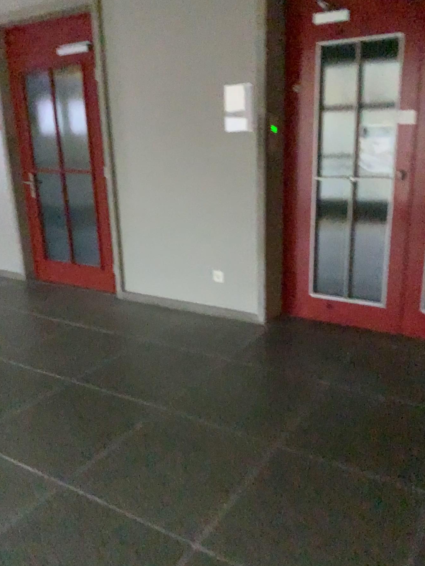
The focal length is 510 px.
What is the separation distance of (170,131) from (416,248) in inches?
77.9

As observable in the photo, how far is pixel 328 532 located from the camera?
185cm

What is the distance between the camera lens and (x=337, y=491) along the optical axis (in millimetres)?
2062

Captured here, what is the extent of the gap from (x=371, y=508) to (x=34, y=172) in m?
4.27

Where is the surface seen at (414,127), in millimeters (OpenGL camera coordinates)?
(1256, 973, -3158)

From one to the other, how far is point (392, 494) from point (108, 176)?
10.7 ft

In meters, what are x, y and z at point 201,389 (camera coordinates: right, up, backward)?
(-0.06, -0.61, -2.92)

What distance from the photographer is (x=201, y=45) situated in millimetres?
3552

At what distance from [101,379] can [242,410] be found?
0.92 m

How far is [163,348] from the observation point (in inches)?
137

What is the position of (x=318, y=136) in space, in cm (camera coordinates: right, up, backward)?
(74, 102, -352)

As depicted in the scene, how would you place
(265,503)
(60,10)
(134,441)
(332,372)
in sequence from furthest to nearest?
(60,10) > (332,372) > (134,441) > (265,503)

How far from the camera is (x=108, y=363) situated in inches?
129

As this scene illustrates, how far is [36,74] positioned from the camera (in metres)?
4.56

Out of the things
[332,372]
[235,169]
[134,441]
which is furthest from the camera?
[235,169]

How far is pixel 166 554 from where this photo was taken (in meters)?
1.78

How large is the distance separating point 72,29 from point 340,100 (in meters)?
2.32

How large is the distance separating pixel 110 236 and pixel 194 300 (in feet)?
3.21

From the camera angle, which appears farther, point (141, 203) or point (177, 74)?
point (141, 203)

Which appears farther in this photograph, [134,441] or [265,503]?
[134,441]

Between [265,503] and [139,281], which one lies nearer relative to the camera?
[265,503]

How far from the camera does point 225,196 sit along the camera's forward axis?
3.76 m

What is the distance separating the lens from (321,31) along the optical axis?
3328 millimetres
